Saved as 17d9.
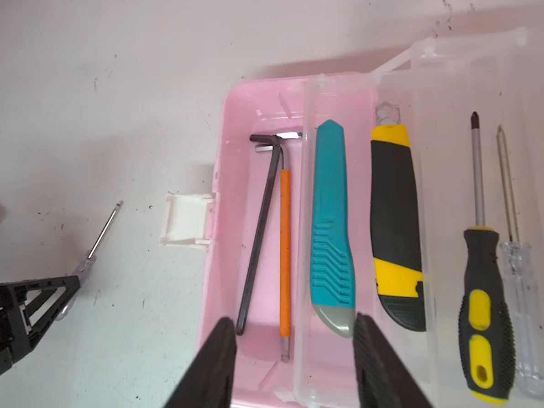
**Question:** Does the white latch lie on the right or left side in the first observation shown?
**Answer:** left

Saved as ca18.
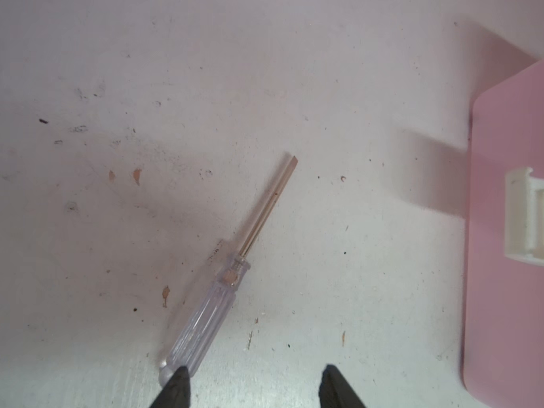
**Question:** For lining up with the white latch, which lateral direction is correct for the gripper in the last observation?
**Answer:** right

